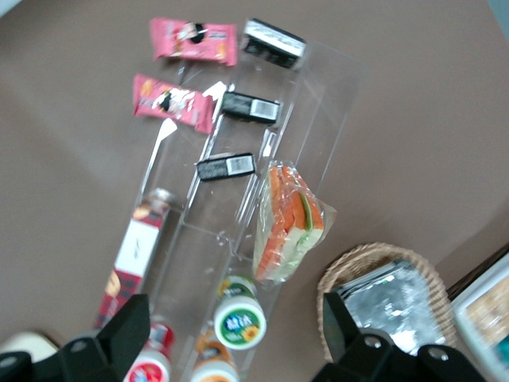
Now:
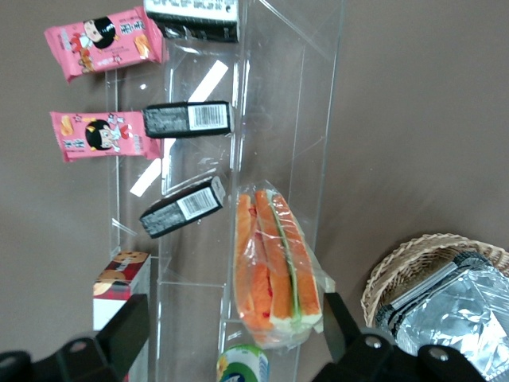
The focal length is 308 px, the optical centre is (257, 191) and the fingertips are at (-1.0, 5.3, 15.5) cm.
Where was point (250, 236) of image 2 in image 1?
[279, 189]
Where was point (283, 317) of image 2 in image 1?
[301, 228]
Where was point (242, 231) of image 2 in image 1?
[274, 185]
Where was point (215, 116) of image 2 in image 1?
[269, 110]
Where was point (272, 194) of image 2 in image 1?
[293, 170]
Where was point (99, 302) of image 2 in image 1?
[136, 224]
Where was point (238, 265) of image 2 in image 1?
[272, 200]
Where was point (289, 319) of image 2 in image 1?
[304, 231]
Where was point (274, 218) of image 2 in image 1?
[295, 182]
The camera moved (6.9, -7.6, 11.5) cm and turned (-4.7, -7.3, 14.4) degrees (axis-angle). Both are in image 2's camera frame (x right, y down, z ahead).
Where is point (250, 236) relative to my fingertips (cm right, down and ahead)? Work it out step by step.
Match in image 1: (279, 189)
Lens distortion: small
With the camera's turn undone = (279, 189) rotated by (4.7, 7.3, -14.4) degrees = (314, 153)
Disparity in y = 153 - 236 = -83 px
Pixels from centre = 153 - 191 = -38 px
Depth = (focal length * move down - pixels from centre * move ahead) / disparity = (308 * (-7.6) - (-38) * 11.5) / (-83) = (-2340.8 - (-437)) / (-83) = -1903.8 / (-83) = 22.9 cm
Right of the camera = (x - centre x) * depth / focal length = (250 - 257) * 22.9 / 308 = -0.5 cm
Down from the camera = (y - centre y) * depth / focal length = (236 - 191) * 22.9 / 308 = 3.3 cm
Offset = (right, down, depth) - fingertips = (-0.5, 3.3, 22.9) - (-1.0, 5.3, 15.5) = (0.5, -2.0, 7.4) cm
Would closing now pinch that exact spot? no
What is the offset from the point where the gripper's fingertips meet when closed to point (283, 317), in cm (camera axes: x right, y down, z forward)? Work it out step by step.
Match in image 1: (301, 228)
Lens distortion: small
With the camera's turn undone = (301, 228) rotated by (4.7, 7.3, -14.4) degrees = (346, 186)
Disparity in y = 186 - 317 = -131 px
Pixels from centre = 186 - 191 = -5 px
Depth = (focal length * move down - pixels from centre * move ahead) / disparity = (308 * (-7.6) - (-5) * 11.5) / (-131) = (-2340.8 - (-57.5)) / (-131) = -2283.3 / (-131) = 17.4 cm
Right of the camera = (x - centre x) * depth / focal length = (283 - 257) * 17.4 / 308 = 1.5 cm
Down from the camera = (y - centre y) * depth / focal length = (317 - 191) * 17.4 / 308 = 7.1 cm
Offset = (right, down, depth) - fingertips = (1.5, 7.1, 17.4) - (-1.0, 5.3, 15.5) = (2.5, 1.8, 1.9) cm
Would closing now pinch that exact spot? no
